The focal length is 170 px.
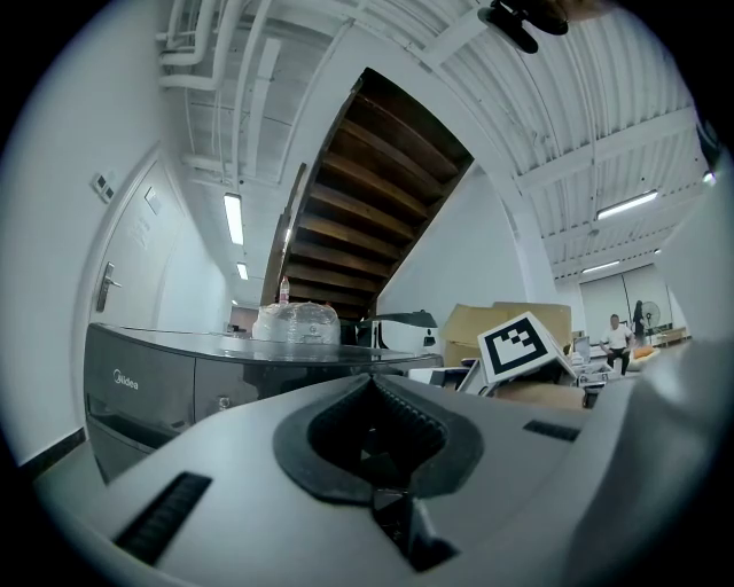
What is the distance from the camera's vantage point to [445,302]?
1.547 m

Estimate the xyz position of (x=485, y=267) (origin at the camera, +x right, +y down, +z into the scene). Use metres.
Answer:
(0.976, -0.202, 1.272)

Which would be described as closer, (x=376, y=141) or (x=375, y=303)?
(x=376, y=141)

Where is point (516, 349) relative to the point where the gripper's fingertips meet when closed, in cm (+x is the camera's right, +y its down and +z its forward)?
(12.8, -0.1, 1.6)

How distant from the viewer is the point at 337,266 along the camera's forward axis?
1.930 metres

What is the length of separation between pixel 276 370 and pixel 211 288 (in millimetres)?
3834

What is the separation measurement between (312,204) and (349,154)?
511 mm

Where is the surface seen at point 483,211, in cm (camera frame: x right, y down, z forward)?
(104.4, -73.1, 131.8)

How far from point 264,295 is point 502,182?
9.022 feet

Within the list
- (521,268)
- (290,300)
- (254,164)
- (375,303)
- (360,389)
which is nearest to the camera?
(360,389)

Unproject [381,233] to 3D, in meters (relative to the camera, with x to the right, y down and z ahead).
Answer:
(0.138, -0.616, 1.755)

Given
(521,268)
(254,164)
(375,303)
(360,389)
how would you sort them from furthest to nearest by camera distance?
(375,303) → (254,164) → (521,268) → (360,389)

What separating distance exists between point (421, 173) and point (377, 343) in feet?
5.079

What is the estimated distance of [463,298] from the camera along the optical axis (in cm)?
140.3

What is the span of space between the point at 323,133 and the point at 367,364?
1.641m

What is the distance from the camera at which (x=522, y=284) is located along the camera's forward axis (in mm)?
1023

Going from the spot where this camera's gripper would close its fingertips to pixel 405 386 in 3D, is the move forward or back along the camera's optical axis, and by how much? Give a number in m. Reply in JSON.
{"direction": "back", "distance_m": 0.019}

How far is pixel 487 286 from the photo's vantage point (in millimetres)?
1244

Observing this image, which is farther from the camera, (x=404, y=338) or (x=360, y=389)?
(x=404, y=338)

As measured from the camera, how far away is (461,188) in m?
1.508

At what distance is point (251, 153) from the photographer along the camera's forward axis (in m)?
1.107

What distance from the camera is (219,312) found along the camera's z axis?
3.291 meters

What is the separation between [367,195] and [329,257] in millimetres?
705

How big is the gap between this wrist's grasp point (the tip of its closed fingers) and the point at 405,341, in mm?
1195

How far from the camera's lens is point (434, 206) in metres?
1.631

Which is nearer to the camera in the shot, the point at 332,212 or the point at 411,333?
the point at 411,333

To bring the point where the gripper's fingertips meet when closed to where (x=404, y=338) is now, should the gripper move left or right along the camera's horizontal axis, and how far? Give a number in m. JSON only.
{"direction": "right", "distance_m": 0.259}
